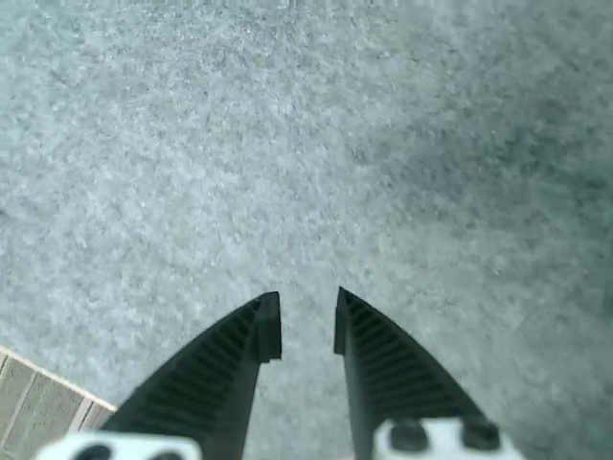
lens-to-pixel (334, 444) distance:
251 mm
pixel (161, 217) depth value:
228 mm
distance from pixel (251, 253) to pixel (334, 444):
122 mm
